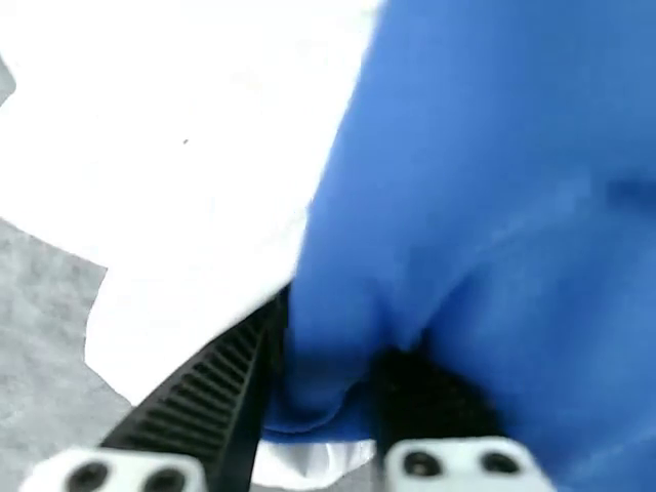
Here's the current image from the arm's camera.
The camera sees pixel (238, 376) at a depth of 0.100 m.
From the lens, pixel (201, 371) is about 0.099 m away.
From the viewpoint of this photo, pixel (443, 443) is 0.077 m away.
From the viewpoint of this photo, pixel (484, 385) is 0.103 m away.
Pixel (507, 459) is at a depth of 0.076 m.
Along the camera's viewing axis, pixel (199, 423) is 0.086 m out.
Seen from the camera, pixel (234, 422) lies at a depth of 0.088 m.
